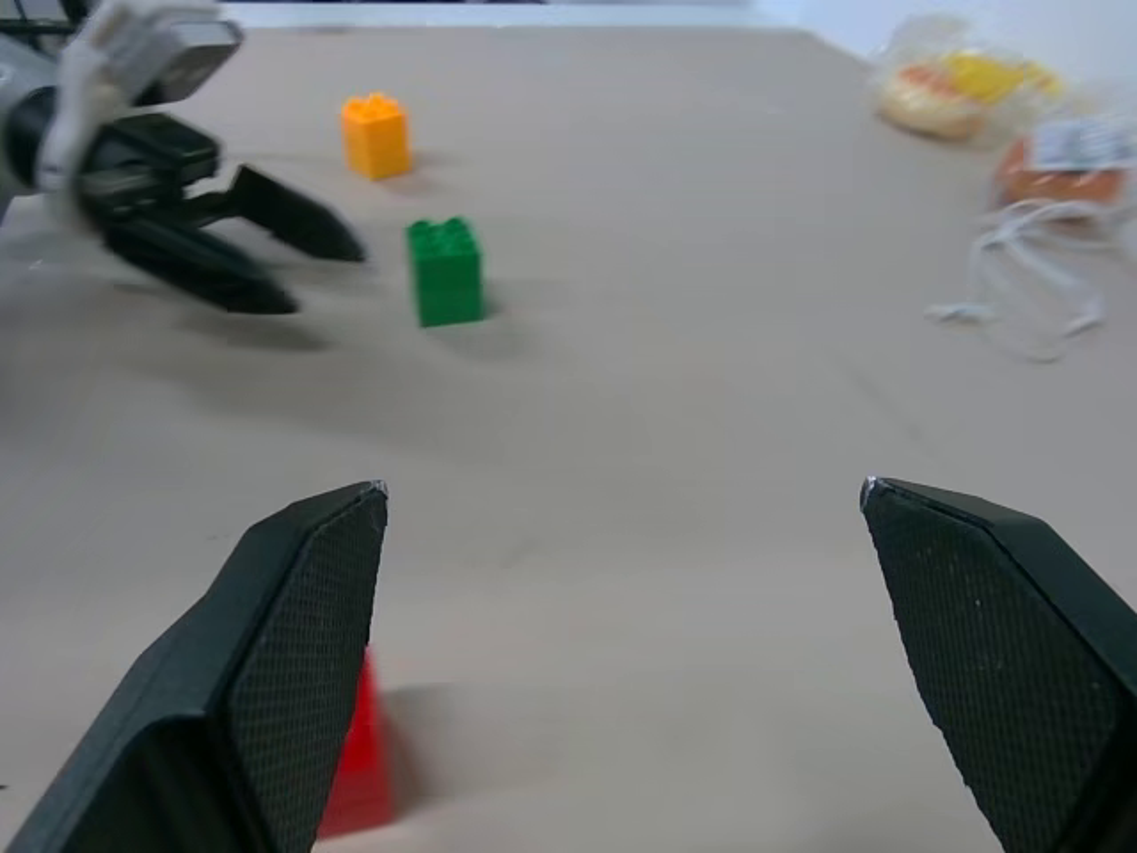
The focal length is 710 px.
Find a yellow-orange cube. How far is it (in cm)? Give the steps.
Position in the image: (377, 141)
Opposite edges: (370, 95), (381, 178)
Size in the image = √((381 - 370)² + (178 - 95)²) = 84 px
True size ≈ 5.0 cm
Distance from the camera = focal length × true size / size in the image = 710 × 5.0 / 84 = 42.3 cm
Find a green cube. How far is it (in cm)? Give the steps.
Position in the image: (445, 249)
Opposite edges: (441, 223), (453, 322)
Size in the image = √((453 - 441)² + (322 - 223)²) = 100 px
True size ≈ 4.5 cm
Distance from the camera = focal length × true size / size in the image = 710 × 4.5 / 100 = 31.9 cm
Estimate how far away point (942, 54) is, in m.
0.613
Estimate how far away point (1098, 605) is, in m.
0.064
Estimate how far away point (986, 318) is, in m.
0.372
